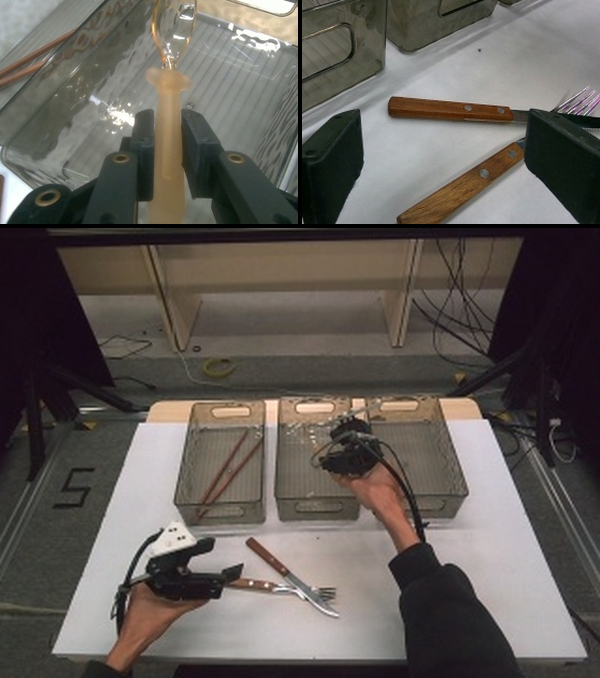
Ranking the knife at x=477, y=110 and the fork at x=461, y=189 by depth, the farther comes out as the knife.
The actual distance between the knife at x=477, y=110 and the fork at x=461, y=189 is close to 6.6 cm.
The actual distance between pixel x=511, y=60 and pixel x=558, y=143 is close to 18.9 cm.
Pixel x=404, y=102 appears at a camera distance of 17.7 cm.
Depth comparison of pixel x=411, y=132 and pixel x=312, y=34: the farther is pixel x=411, y=132.
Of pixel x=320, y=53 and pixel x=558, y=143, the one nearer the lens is pixel x=558, y=143.
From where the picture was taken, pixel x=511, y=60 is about 25.7 cm away.
